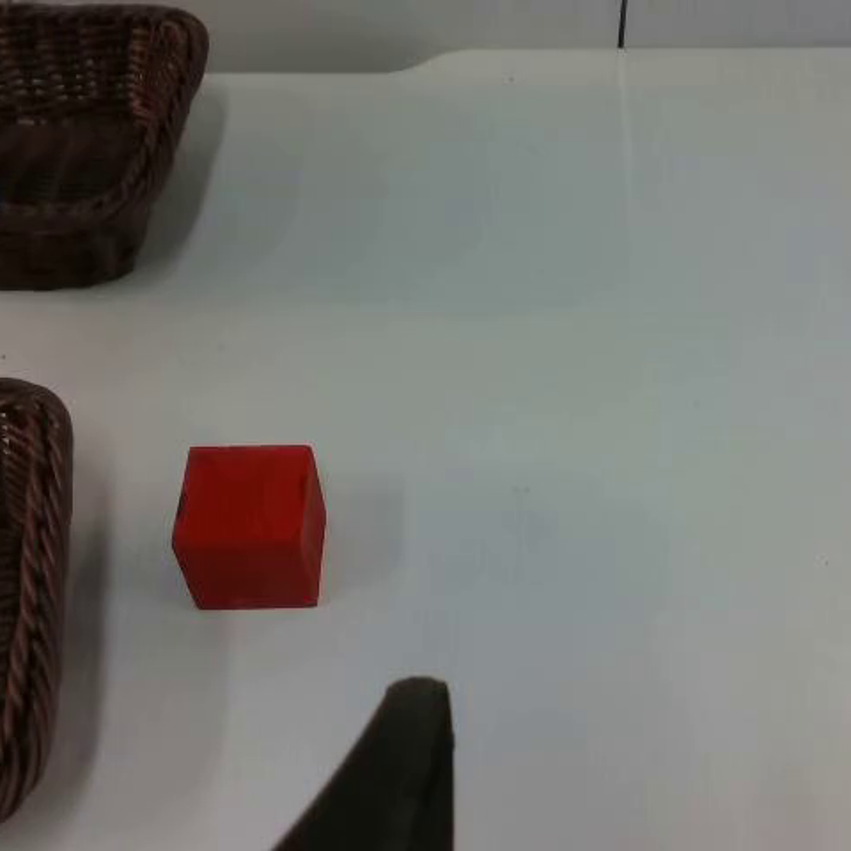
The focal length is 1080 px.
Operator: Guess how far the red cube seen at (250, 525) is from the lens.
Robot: 405 mm
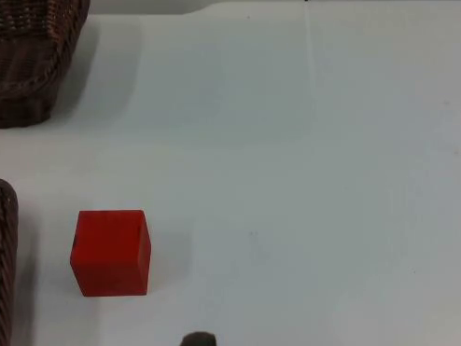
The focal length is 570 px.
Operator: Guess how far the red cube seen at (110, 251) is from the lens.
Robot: 406 mm
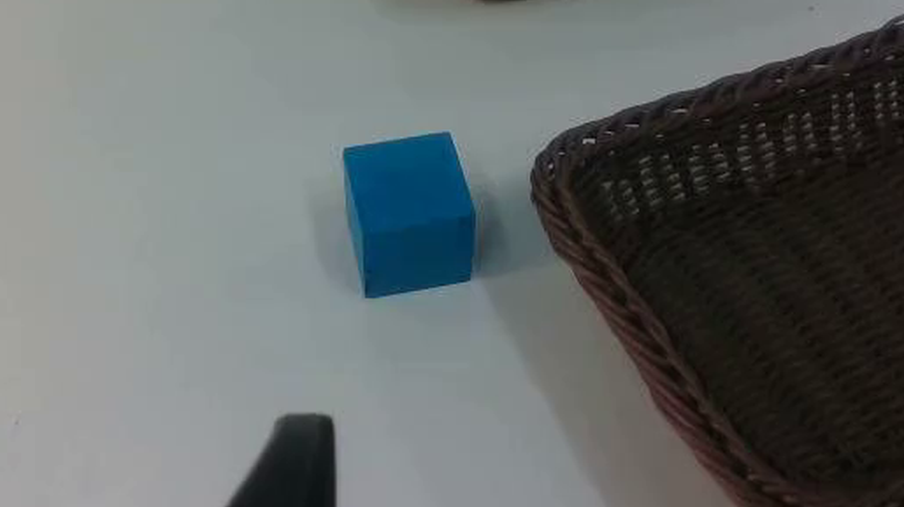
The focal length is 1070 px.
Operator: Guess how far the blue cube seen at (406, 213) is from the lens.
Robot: 447 mm
